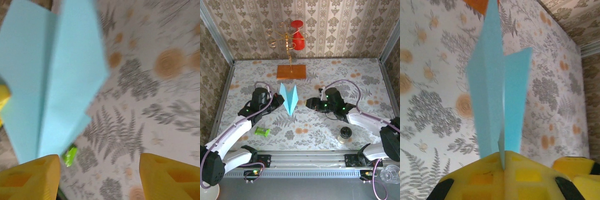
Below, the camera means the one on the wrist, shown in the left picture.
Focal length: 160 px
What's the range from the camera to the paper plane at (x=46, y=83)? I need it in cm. 16.7 cm or so.
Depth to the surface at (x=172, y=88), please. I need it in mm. Depth: 208 mm.
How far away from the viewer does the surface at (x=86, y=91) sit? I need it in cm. That's 15.8 cm.
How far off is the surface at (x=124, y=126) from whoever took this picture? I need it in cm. The camera is 26.3 cm from the surface at (x=124, y=126).
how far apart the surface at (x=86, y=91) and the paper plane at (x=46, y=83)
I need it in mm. Best guess: 43 mm.
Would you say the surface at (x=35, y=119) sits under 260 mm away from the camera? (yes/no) yes
